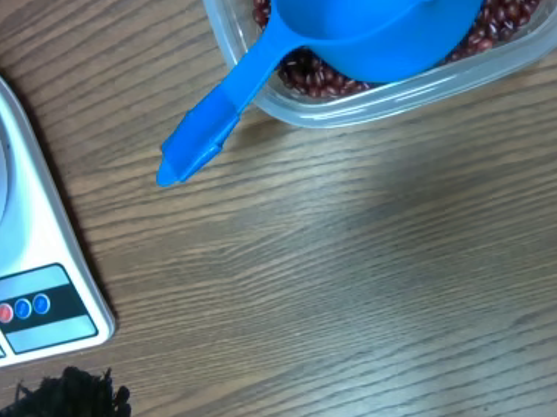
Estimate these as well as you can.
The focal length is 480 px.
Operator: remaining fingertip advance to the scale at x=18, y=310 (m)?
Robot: Estimated 0.19m.
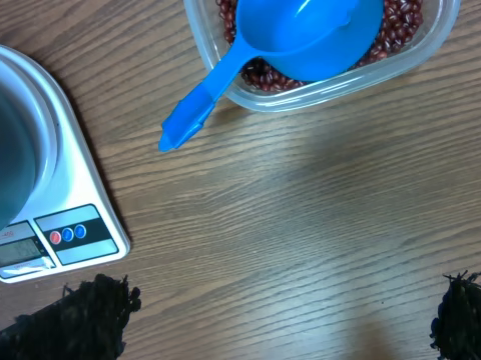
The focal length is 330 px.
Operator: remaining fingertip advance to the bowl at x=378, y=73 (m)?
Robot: Estimated 0.14m.
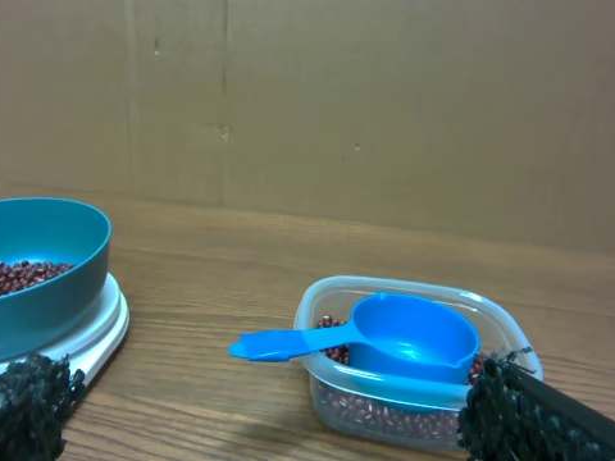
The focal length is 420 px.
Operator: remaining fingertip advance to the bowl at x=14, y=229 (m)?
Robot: Estimated 0.27m.
